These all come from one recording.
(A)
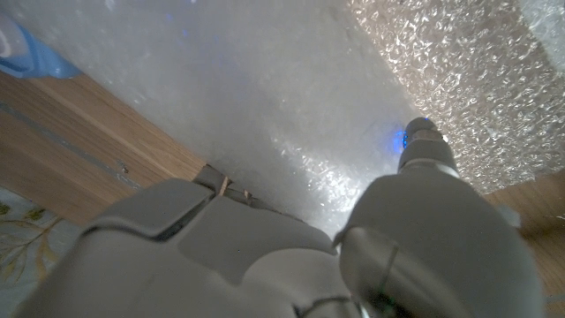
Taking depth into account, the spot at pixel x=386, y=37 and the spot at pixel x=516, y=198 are 22.9 cm apart.
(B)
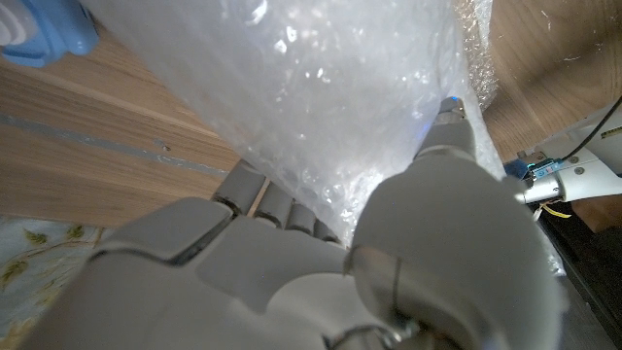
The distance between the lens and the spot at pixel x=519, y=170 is 27.4 cm.
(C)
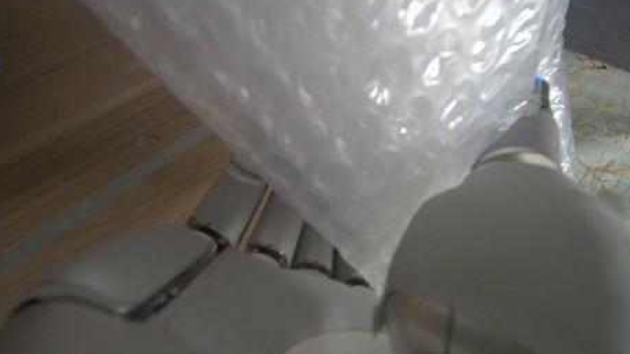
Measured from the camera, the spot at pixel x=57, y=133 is 27.8 cm away.
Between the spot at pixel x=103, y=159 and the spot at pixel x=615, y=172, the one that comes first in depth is the spot at pixel x=103, y=159.
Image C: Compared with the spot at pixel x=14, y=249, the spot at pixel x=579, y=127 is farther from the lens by 38.2 cm.
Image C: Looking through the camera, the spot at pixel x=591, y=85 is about 79.8 cm away.
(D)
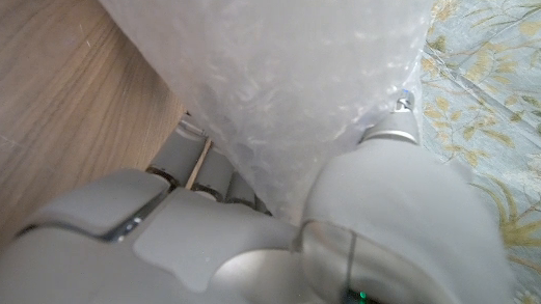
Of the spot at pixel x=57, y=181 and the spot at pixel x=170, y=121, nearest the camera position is the spot at pixel x=57, y=181.
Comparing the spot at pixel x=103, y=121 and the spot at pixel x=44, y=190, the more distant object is the spot at pixel x=103, y=121.
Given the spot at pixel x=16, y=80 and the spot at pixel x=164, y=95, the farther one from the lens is the spot at pixel x=164, y=95.
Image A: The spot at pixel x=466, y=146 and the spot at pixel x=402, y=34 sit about 12.5 cm from each other.
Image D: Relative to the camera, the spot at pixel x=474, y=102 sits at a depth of 51.6 cm.
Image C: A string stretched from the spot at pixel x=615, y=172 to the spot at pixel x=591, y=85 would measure 30.7 cm.
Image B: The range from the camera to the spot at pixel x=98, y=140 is 28.9 cm.
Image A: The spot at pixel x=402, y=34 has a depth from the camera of 15.7 cm.
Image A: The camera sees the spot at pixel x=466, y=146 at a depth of 19.7 cm.
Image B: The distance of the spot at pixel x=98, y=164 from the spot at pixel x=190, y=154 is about 13.2 cm.
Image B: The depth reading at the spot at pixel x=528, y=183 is 27.4 cm.
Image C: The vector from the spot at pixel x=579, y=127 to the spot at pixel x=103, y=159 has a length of 89.5 cm.
